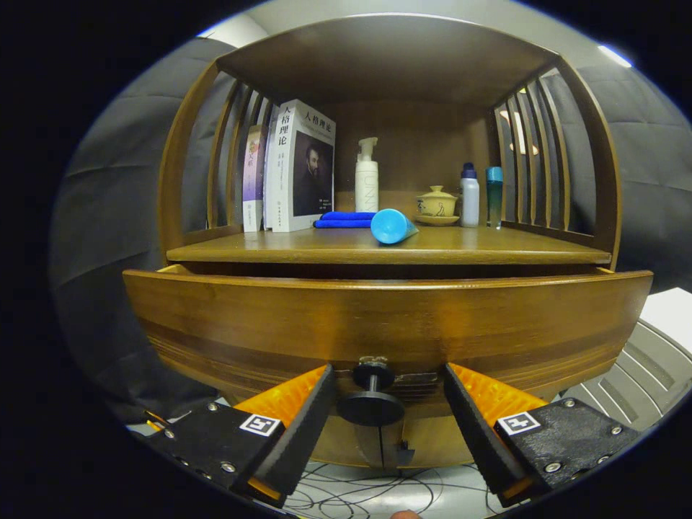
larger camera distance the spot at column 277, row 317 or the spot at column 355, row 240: the spot at column 355, row 240
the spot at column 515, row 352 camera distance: 11.8 cm
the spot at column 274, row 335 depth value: 14.3 cm
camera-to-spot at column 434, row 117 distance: 45.9 cm
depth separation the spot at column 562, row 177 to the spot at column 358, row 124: 29.4 cm
